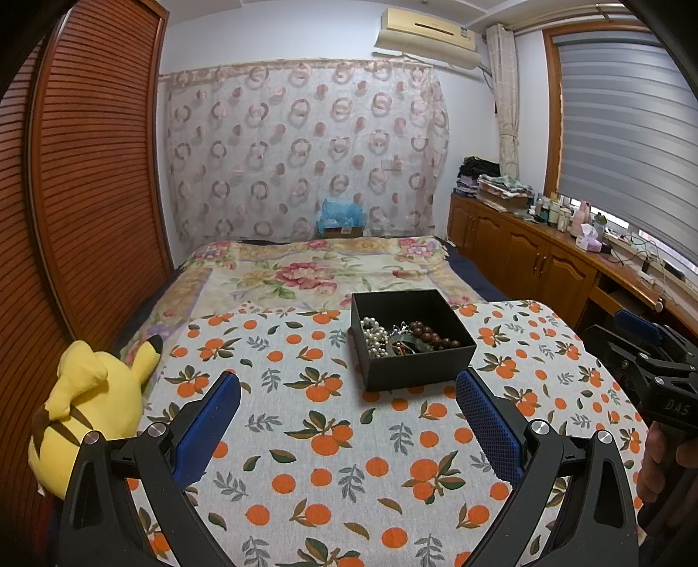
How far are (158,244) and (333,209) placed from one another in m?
1.38

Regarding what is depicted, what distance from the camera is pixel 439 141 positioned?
6.173 ft

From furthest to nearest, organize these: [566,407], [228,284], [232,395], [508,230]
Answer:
[508,230], [228,284], [566,407], [232,395]

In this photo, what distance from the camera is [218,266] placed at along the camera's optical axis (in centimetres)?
116.5

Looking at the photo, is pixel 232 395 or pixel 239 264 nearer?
pixel 232 395

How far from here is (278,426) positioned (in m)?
0.25

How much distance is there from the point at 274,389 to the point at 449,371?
0.21 meters

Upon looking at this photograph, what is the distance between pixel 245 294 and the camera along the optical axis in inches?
39.88

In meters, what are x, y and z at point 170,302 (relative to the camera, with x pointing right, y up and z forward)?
(-0.647, -0.022, 0.819)

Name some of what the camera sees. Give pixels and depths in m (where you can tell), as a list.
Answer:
- yellow plush toy [87, 406]
- black box [412, 338]: 0.351 m
- slatted wooden wardrobe [87, 175]
- bed [306, 271]: 1.206 m
- orange-print cloth [332, 436]: 0.242 m

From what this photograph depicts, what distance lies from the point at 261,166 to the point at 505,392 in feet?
6.82

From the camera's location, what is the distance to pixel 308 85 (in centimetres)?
154.8

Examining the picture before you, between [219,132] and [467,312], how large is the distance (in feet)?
6.87

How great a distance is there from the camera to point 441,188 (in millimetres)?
2125

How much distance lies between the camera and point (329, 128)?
1.76 meters

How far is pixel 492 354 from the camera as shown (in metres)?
0.34

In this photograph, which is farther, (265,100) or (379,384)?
(265,100)

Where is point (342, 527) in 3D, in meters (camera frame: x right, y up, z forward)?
(-0.006, -0.191, 0.161)
